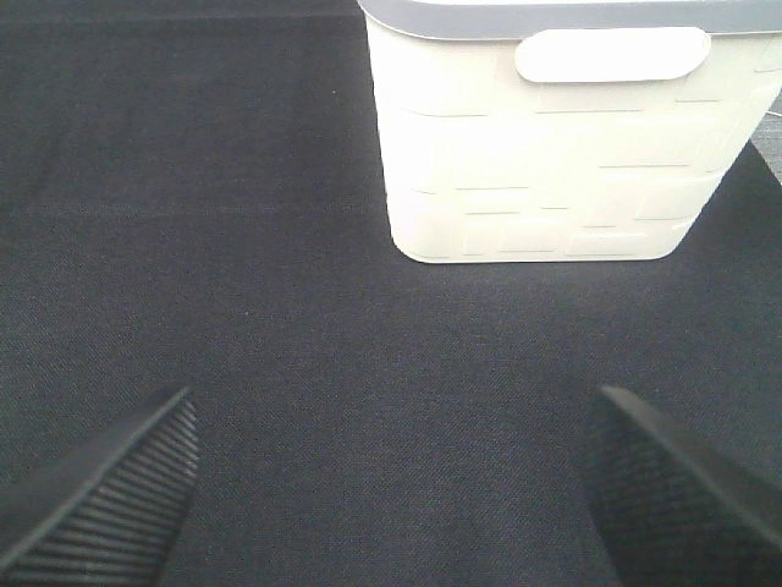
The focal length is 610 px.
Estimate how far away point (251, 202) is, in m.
0.50
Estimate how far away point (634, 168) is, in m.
0.37
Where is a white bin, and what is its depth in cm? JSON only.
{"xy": [550, 147], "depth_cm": 35.4}
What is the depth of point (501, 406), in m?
0.39
